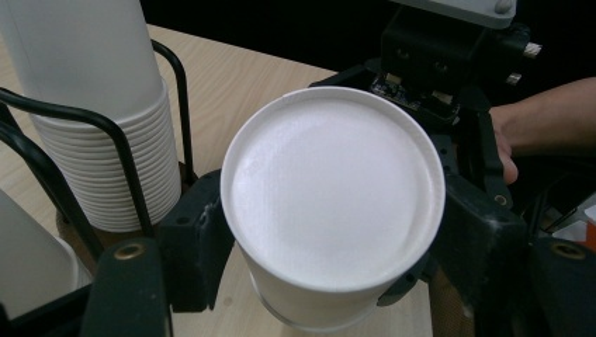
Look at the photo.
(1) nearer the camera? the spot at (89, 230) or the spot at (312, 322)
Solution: the spot at (312, 322)
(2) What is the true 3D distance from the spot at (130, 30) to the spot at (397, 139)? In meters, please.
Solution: 0.146 meters
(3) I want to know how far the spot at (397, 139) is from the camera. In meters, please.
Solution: 0.081 meters
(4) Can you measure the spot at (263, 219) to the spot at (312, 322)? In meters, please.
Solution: 0.041 meters
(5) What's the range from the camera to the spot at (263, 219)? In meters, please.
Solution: 0.074 meters
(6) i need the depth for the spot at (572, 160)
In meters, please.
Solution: 0.356 meters
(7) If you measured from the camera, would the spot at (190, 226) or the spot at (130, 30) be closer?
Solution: the spot at (190, 226)
